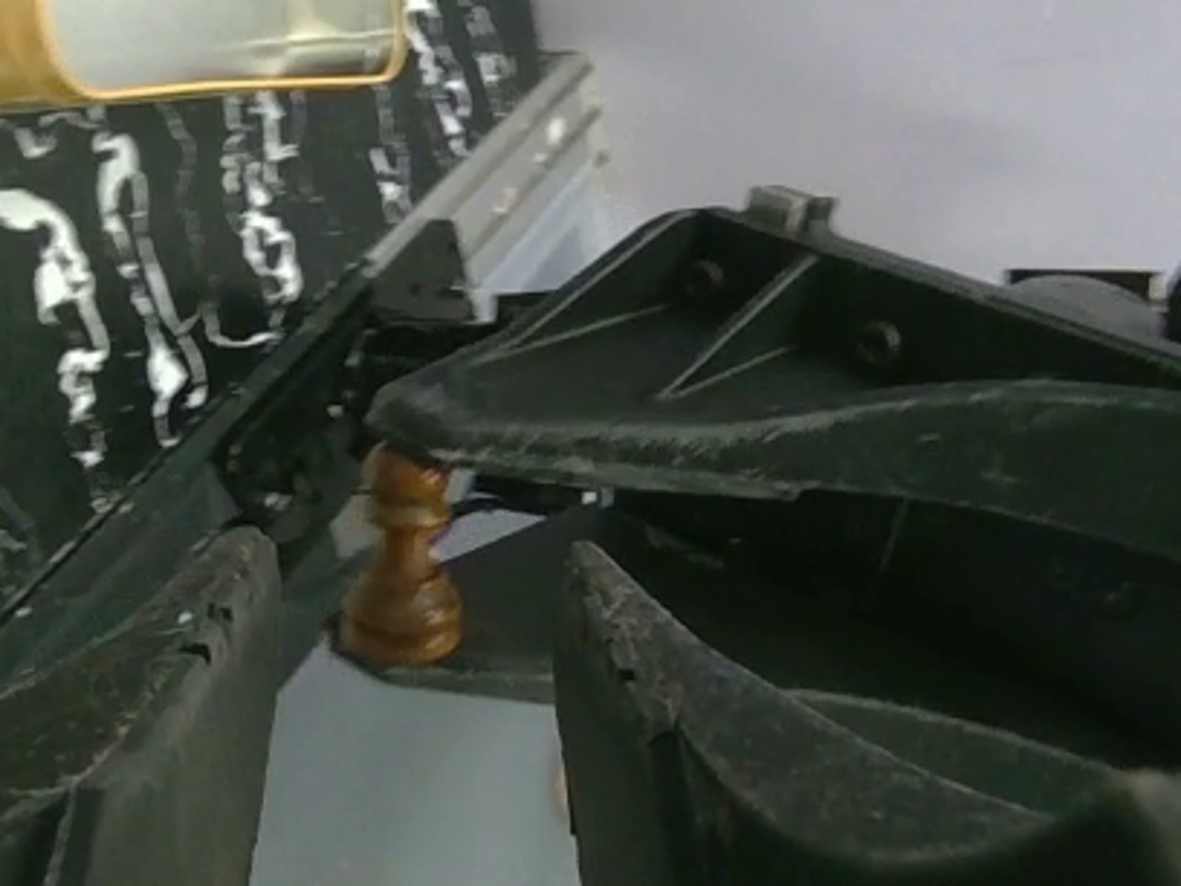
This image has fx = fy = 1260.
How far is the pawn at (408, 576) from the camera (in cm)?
16.3
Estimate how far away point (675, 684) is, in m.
0.094
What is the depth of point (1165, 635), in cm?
18.0
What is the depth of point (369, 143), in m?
0.554
